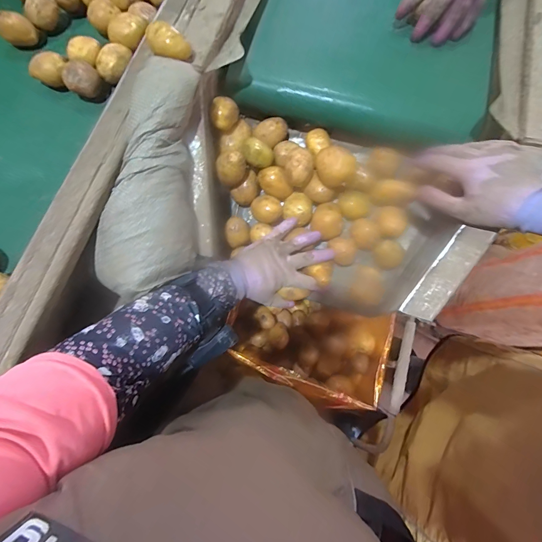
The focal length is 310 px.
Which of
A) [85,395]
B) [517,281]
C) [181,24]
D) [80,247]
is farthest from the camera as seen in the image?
[517,281]

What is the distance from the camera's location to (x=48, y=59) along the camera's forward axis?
1.307 feet

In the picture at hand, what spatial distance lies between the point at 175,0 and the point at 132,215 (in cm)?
33.3

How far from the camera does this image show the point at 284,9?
0.46 meters

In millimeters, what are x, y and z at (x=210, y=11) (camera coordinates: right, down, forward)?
(-85, -366, 401)

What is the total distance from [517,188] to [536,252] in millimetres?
654

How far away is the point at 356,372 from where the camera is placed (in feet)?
2.09

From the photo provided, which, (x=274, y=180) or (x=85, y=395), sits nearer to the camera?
(x=85, y=395)

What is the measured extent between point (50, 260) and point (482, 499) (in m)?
0.57

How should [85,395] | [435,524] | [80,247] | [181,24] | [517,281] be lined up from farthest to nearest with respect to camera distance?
[517,281], [435,524], [181,24], [80,247], [85,395]

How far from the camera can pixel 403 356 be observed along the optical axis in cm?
53.9

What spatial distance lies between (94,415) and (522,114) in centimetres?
54.9

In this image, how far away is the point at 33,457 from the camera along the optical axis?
8.07 inches

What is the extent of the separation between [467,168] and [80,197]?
443 mm

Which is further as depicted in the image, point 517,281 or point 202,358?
point 517,281

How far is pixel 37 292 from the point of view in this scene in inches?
12.43

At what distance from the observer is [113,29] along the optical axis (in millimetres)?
412

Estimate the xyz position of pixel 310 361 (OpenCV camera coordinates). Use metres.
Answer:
(0.075, 0.168, 0.598)

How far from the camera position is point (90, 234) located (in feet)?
1.14

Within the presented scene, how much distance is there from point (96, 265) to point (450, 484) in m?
0.55

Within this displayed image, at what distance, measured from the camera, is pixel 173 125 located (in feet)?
1.17

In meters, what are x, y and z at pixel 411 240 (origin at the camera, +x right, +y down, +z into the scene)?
(0.227, -0.051, 0.494)

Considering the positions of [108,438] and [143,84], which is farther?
[143,84]
